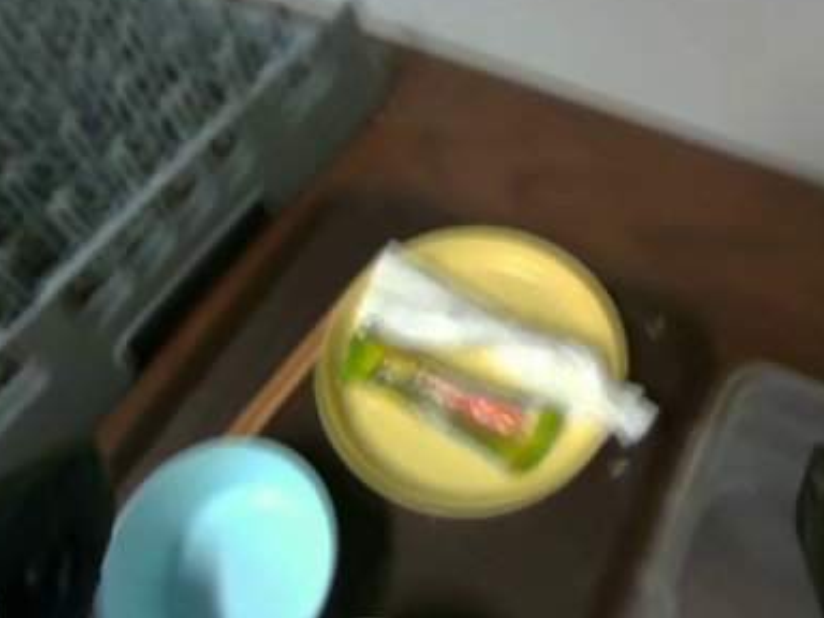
In gripper coordinates, the vertical delta from the gripper's pointing axis to the light blue bowl at [217, 571] is 25.0 centimetres down.
The light blue bowl at [217, 571] appears at a camera distance of 38.3 centimetres.
The light blue bowl at [217, 571] lies to the gripper's left.
